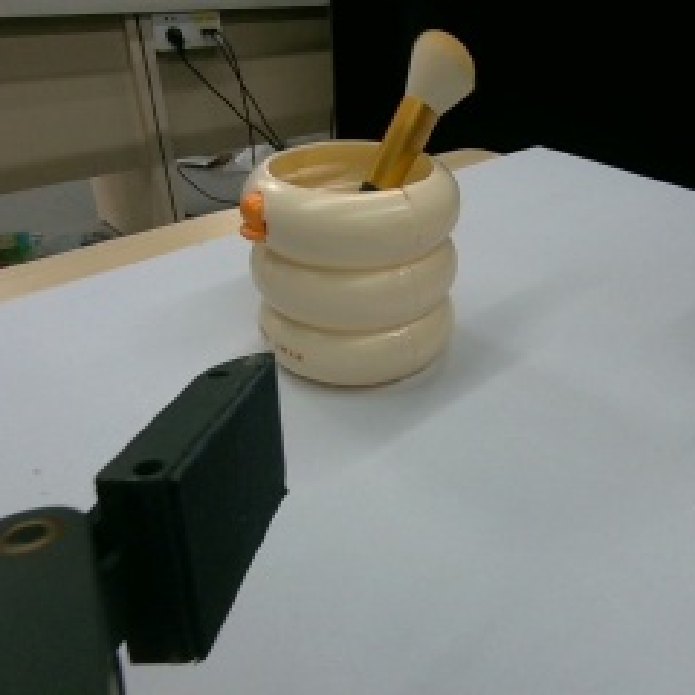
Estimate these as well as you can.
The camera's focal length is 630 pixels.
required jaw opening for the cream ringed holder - 9.8 cm
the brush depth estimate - 29.8 cm
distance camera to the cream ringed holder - 27.5 cm
